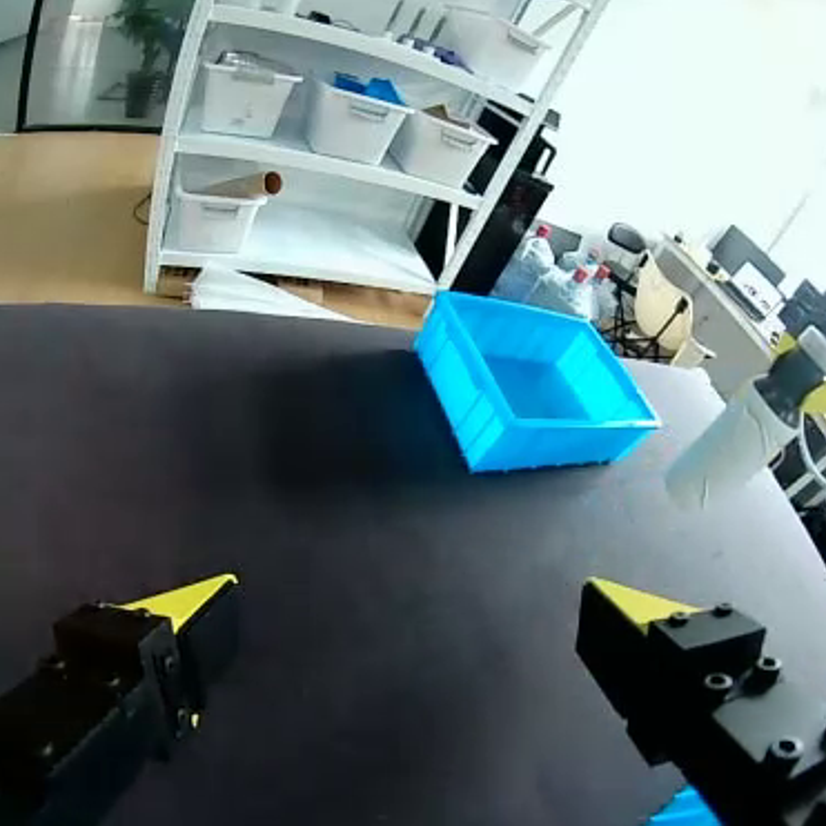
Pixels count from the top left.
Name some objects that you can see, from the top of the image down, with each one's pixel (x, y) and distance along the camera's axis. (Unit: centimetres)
- white plastic bin: [497, 50], 110.9 cm
- white metal shelf: [386, 50], 103.8 cm
- white plastic bin: [241, 99], 104.6 cm
- white plastic bin: [341, 123], 117.0 cm
- white plastic bin: [433, 148], 132.1 cm
- white metal shelf: [288, 150], 118.0 cm
- brown cardboard tube: [266, 183], 128.3 cm
- white plastic bin: [197, 223], 128.9 cm
- white metal shelf: [286, 239], 159.3 cm
- computer monitor: [733, 250], 211.8 cm
- white plastic bottle: [535, 257], 190.5 cm
- white plastic bottle: [557, 290], 177.6 cm
- white desk: [740, 346], 202.9 cm
- blue plastic bin: [517, 386], 51.0 cm

